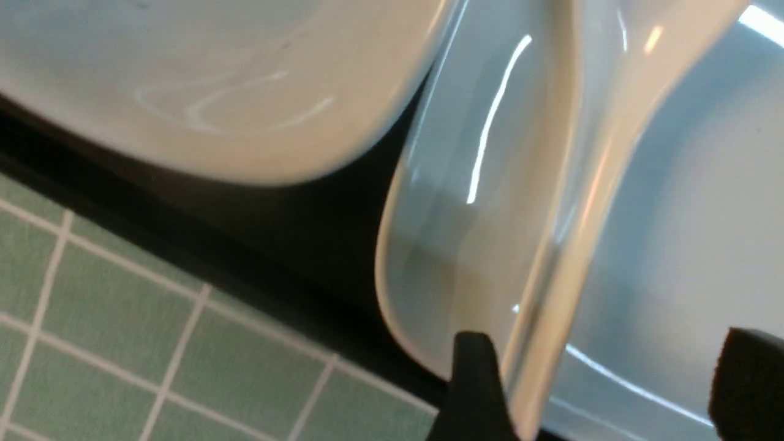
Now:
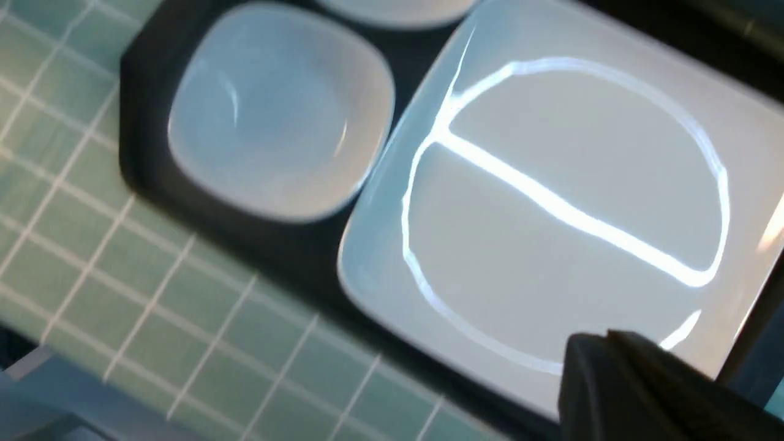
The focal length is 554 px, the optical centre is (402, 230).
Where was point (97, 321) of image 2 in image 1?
out of view
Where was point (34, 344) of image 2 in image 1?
out of view
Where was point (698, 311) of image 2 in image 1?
out of view
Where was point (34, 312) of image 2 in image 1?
out of view
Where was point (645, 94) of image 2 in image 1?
out of view
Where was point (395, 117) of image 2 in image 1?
out of view
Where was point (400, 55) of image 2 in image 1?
out of view
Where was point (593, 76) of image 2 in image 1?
out of view
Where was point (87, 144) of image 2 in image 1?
out of view
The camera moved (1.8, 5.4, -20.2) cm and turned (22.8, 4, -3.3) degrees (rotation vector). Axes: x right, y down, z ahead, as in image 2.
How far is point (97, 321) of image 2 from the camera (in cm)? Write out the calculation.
Match in image 1: out of view, so can't triangulate
Depth ≈ 35.6 cm
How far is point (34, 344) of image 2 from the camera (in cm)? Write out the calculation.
Match in image 1: out of view, so can't triangulate
Depth ≈ 35.8 cm
